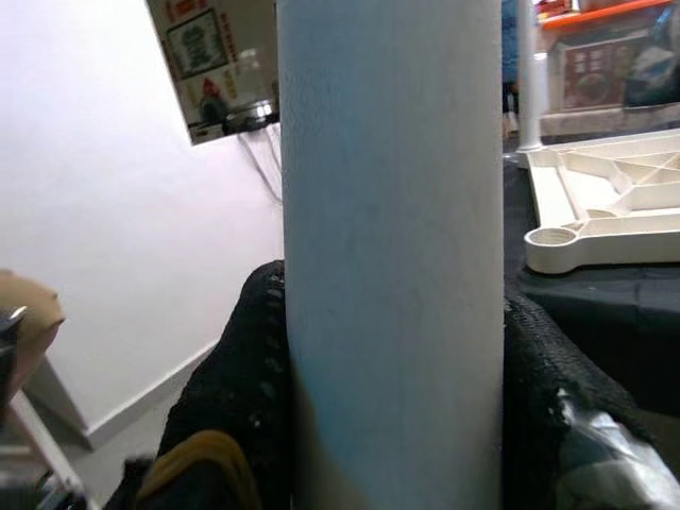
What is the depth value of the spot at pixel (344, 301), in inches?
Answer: Depth: 2.3 in.
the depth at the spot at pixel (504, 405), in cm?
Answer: Around 6.7 cm.
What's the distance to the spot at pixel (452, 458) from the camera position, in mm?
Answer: It's 62 mm away.
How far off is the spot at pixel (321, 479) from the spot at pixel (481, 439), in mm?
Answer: roughly 24 mm
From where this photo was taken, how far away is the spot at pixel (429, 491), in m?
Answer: Estimated at 0.062 m.
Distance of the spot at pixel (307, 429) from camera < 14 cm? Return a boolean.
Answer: True
